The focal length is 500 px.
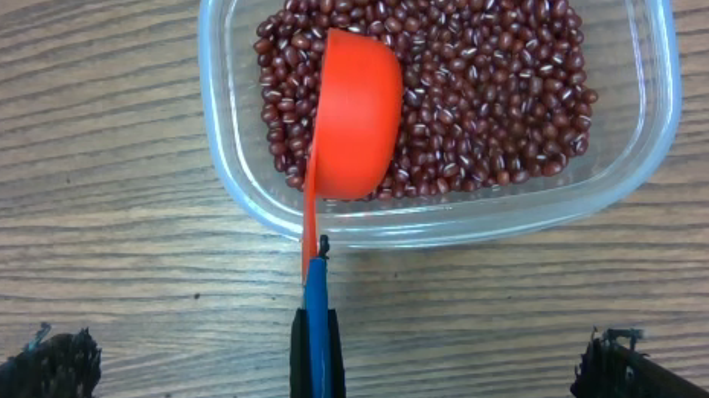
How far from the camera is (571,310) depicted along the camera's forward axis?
236 mm

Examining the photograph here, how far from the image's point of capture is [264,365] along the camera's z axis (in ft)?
0.796

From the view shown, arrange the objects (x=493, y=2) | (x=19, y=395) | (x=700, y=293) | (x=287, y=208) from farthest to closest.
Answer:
(x=700, y=293) → (x=493, y=2) → (x=287, y=208) → (x=19, y=395)

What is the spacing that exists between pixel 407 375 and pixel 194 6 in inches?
8.25

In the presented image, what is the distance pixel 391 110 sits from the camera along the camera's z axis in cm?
16.6

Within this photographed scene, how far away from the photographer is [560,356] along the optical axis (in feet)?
0.776

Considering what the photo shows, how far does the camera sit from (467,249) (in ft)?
0.780

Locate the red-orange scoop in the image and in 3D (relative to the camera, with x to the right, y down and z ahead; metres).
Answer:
[360, 115], at (0.002, -0.028, 0.161)

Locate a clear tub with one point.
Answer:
[226,0]

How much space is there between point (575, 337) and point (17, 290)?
27.6 centimetres

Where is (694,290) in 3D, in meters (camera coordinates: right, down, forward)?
(0.157, 0.042, 0.233)

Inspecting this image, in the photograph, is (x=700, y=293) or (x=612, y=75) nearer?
(x=612, y=75)

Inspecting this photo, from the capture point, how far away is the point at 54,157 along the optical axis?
0.809 ft

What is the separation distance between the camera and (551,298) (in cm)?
23.6

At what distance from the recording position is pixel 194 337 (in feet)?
0.801

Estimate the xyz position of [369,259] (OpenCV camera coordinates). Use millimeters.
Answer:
(7, 29, 240)

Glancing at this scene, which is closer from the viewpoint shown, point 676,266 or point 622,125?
point 622,125

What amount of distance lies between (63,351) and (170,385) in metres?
0.179

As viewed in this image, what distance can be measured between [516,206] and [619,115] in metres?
0.053
